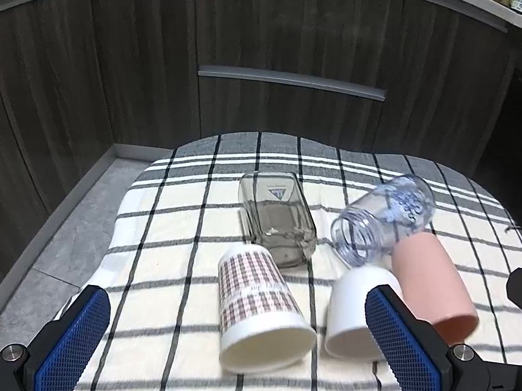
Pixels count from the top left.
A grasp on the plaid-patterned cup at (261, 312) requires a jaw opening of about 6.0 centimeters.
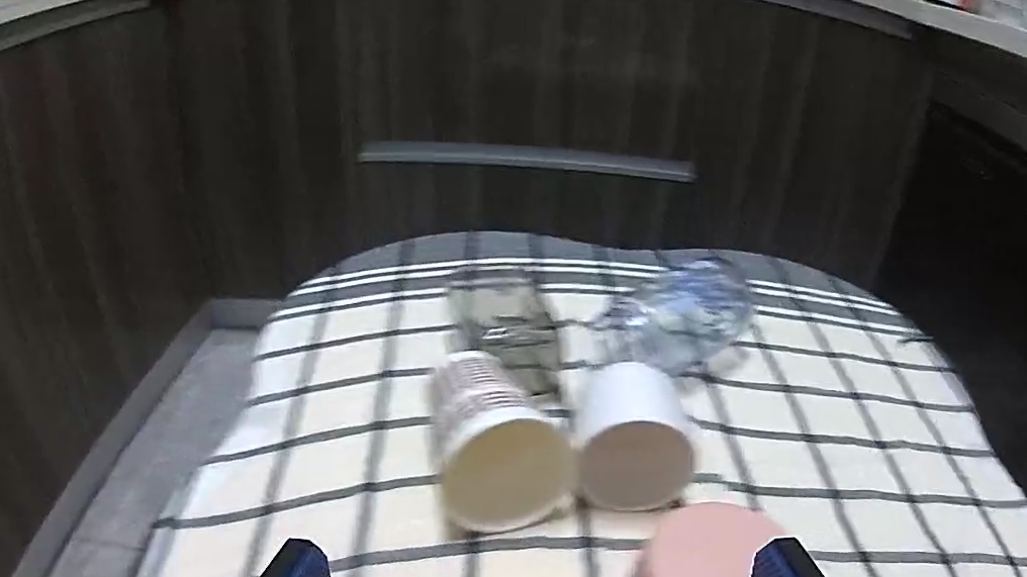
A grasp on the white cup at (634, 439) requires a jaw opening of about 6.1 centimeters.
